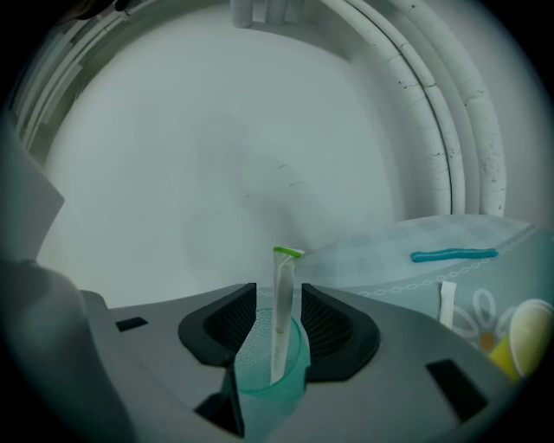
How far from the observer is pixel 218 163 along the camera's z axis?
17.16 inches

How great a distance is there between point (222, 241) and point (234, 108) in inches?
20.65

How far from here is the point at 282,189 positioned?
0.479 meters

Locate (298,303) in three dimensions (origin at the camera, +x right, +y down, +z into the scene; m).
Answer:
(0.039, 0.154, 0.220)

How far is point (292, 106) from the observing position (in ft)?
1.418

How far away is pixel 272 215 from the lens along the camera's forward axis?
0.486 meters

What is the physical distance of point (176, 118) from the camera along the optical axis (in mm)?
375

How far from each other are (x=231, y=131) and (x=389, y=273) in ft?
2.039

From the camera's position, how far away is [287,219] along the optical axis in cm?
49.5

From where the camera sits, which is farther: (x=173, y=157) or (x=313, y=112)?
(x=313, y=112)

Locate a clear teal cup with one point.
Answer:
[275,401]

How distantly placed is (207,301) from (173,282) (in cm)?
63.9

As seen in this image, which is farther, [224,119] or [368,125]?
[368,125]

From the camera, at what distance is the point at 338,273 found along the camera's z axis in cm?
25.3

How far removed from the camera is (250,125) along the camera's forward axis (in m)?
0.428

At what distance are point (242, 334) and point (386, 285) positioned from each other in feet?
0.763

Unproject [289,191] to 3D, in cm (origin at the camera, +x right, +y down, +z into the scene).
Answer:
(4.5, -10.8, 48.3)

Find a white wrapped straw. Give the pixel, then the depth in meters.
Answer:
(282, 302), 0.103 meters
